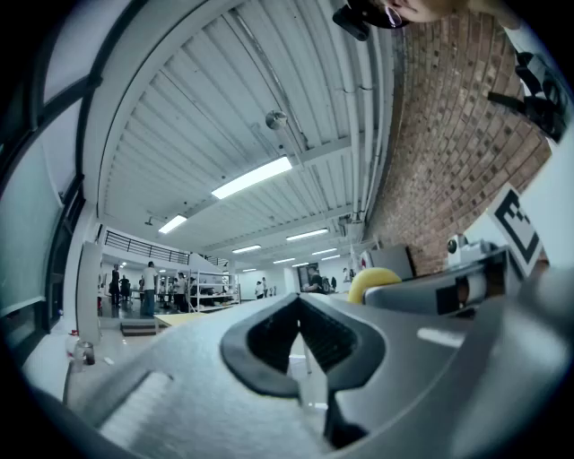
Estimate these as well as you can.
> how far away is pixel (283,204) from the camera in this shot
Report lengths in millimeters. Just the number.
2704
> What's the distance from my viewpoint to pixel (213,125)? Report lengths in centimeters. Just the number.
109.0
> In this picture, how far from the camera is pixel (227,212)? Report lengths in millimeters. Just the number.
2689
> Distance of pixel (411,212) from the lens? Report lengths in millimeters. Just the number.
1166
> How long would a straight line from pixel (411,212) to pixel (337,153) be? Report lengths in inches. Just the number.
42.3
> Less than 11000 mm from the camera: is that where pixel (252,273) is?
yes
